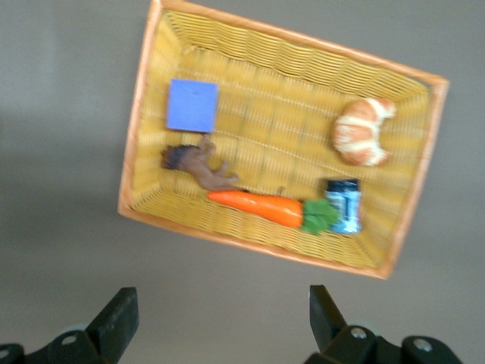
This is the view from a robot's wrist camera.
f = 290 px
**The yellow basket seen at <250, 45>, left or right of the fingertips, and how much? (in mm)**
21 mm right

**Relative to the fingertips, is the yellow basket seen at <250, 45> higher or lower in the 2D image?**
higher

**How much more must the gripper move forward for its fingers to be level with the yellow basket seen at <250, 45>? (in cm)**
25.2 cm

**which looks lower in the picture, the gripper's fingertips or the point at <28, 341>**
the point at <28, 341>

